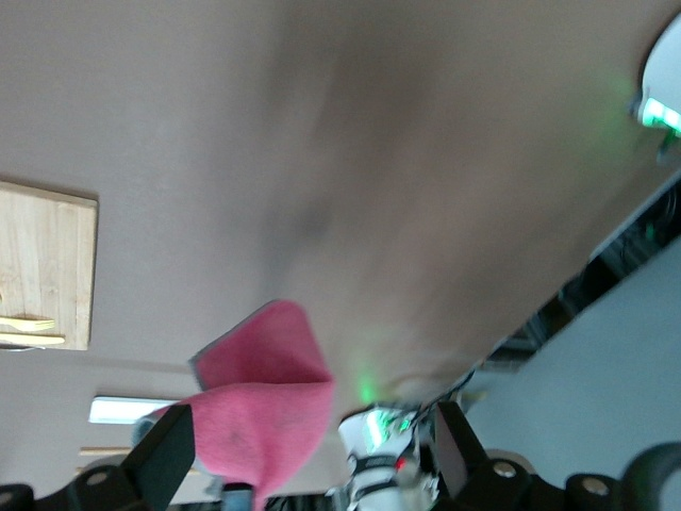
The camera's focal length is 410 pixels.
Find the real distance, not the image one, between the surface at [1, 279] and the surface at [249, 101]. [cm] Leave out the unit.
43.5

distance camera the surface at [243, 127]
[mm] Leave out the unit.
483

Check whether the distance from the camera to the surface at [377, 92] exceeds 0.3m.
yes

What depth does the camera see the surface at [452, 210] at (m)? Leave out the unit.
0.635

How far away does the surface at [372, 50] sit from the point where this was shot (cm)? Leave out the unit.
44.4

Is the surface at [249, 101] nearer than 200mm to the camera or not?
no

